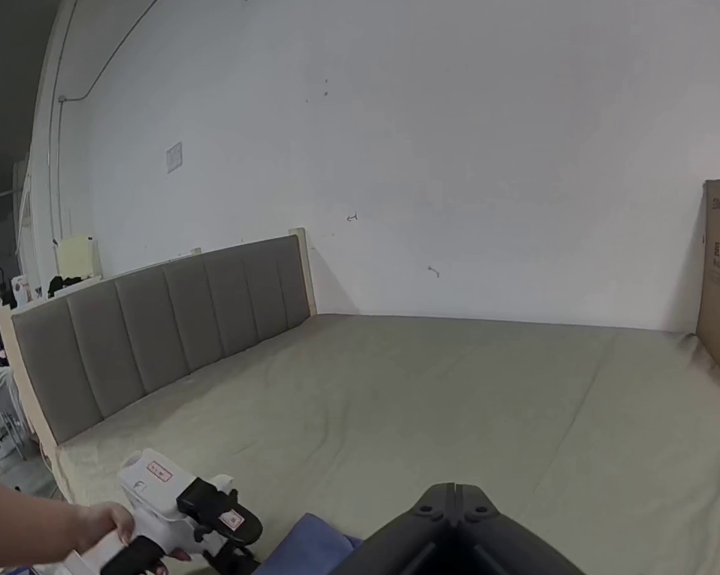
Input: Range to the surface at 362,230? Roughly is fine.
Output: About 1.4 meters
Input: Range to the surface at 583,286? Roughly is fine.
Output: About 1.0 meters
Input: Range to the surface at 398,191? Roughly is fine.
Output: About 1.3 meters
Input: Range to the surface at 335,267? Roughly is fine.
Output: About 1.5 meters
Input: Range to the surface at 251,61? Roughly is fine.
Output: About 1.6 meters
